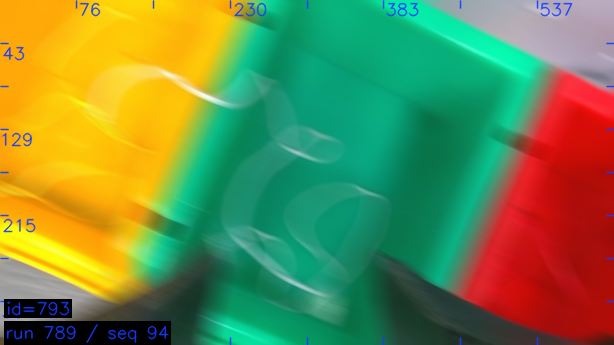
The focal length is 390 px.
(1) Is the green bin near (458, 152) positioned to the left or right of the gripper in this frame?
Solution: right
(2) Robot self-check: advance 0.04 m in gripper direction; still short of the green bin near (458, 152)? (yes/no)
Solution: yes
